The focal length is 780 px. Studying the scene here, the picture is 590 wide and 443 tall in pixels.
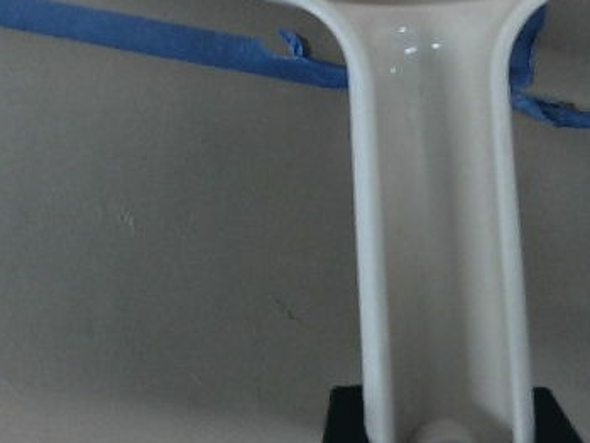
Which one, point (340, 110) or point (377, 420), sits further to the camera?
point (340, 110)

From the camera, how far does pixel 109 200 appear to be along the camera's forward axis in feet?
0.75

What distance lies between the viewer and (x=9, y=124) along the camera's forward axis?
0.23 m

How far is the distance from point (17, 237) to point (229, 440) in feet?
0.27

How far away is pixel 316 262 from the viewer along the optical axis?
22.3 centimetres

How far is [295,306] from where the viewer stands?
225 millimetres

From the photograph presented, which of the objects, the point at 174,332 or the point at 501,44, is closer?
the point at 501,44

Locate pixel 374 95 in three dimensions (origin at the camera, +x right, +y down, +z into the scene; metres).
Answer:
(0.015, -0.023, 0.144)

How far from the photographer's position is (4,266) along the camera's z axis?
0.760ft

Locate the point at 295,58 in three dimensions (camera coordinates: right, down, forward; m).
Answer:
(0.000, -0.046, 0.219)

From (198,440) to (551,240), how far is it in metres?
0.12

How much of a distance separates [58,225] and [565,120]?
14.6 cm

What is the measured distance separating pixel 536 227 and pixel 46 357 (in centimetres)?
14.3

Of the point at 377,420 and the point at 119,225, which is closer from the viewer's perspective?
the point at 377,420

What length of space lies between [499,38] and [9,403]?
0.565 ft

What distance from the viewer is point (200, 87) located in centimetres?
22.3

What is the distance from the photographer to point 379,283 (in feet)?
0.46

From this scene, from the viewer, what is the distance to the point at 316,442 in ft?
0.75

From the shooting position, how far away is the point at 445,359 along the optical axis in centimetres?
14.2

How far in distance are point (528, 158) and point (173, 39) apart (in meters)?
0.11

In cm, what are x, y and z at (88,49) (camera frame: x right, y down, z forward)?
(-5.8, -4.8, 22.5)
